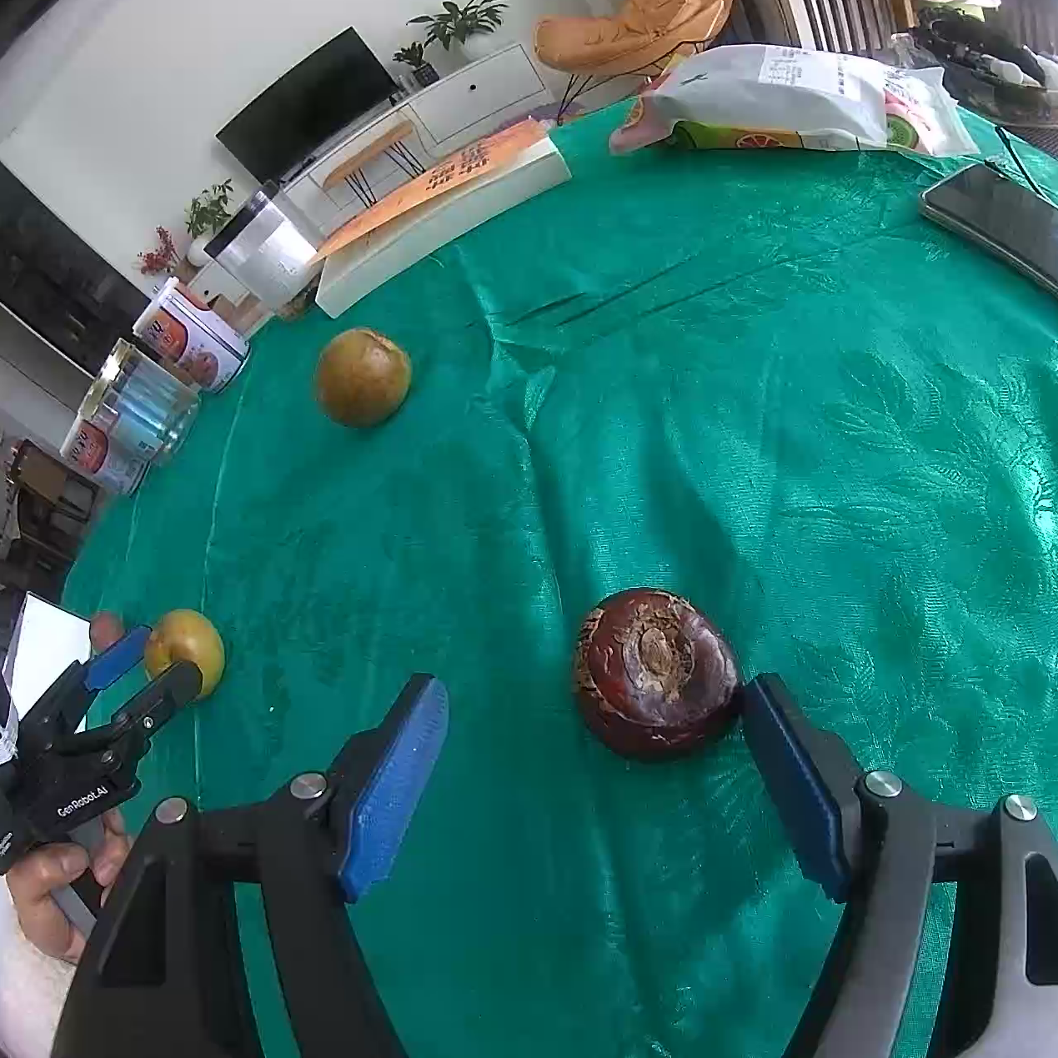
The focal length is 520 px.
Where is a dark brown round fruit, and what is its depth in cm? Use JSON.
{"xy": [656, 672], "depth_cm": 11.3}
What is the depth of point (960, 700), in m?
0.104
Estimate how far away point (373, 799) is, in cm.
6.9
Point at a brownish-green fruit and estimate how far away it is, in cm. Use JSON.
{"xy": [364, 374], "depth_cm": 20.6}
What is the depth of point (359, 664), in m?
0.184
